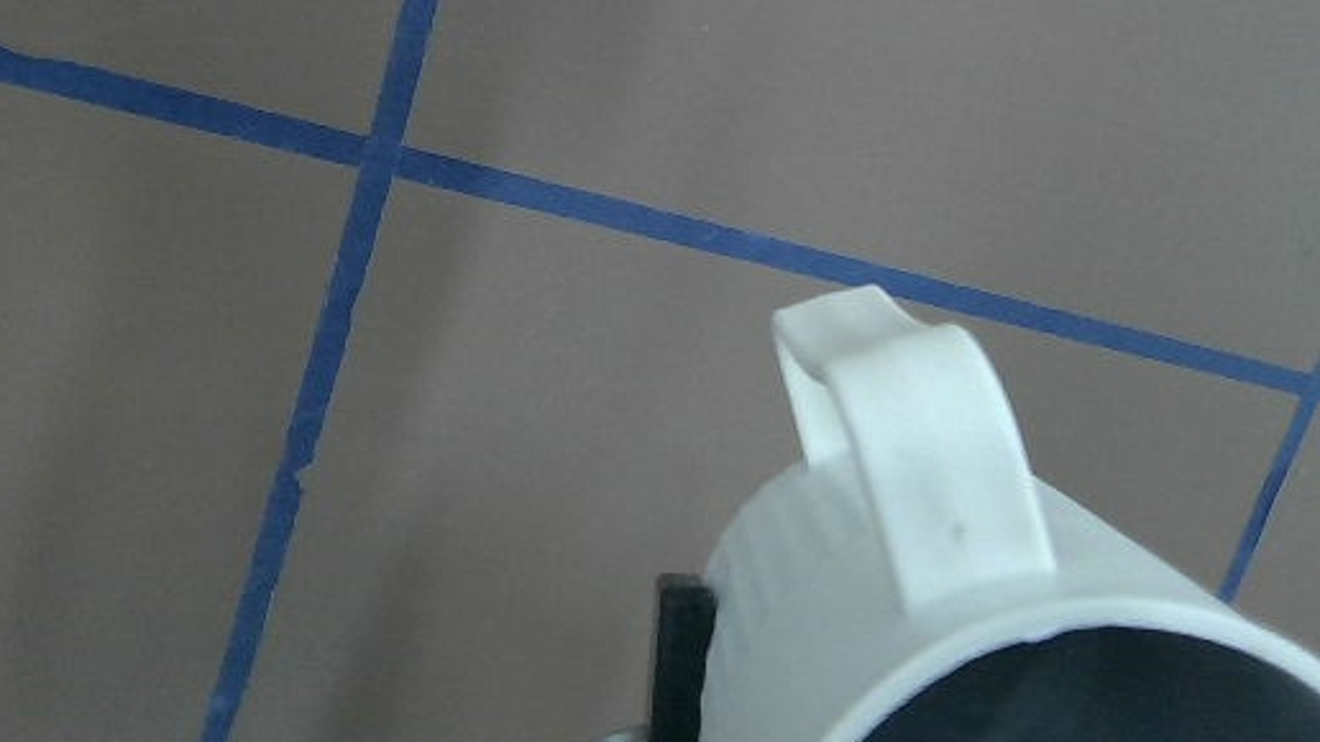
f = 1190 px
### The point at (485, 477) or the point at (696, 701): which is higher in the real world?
point at (696, 701)

